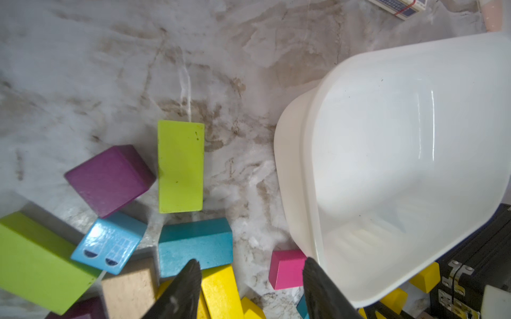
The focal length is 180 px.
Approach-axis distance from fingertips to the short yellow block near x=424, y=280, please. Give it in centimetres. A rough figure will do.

7 cm

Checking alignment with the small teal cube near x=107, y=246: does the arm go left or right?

Left

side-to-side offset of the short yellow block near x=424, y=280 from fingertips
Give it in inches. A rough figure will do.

Right 8 in

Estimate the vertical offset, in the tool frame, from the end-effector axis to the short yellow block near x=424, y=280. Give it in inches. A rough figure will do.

Down 5 in

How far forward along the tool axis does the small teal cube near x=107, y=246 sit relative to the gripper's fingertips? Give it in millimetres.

16 mm

